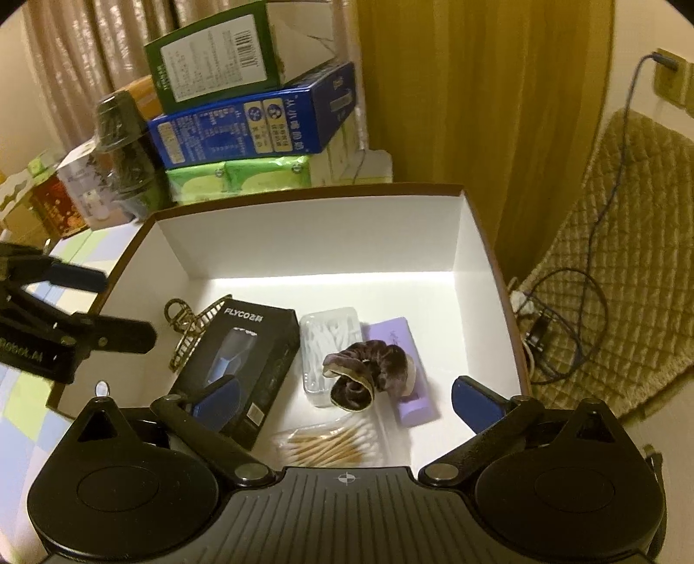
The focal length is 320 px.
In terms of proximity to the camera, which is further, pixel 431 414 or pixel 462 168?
pixel 462 168

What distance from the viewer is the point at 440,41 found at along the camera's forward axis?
1.311 ft

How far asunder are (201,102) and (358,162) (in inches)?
11.65

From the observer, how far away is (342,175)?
1.658ft

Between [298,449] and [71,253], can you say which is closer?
[298,449]

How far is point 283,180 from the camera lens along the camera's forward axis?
16.08 inches

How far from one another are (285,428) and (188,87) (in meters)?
0.438

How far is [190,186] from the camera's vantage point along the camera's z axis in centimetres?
45.9

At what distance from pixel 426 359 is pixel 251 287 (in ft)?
0.715

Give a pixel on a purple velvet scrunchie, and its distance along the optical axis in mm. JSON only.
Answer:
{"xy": [369, 369], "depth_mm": 220}

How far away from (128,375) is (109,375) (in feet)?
0.095

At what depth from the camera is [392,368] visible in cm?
22.6

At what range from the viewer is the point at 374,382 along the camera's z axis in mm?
217

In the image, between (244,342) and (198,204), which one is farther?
(198,204)

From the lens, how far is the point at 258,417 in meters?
0.253

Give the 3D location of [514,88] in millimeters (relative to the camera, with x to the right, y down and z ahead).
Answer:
(312, -390, 443)

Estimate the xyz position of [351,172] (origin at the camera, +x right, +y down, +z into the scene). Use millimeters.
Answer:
(12, -217, 525)

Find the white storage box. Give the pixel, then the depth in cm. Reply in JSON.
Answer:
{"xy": [486, 278], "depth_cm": 22.6}

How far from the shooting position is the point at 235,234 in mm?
334

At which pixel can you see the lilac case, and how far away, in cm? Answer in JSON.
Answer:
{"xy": [416, 412], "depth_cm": 23.7}
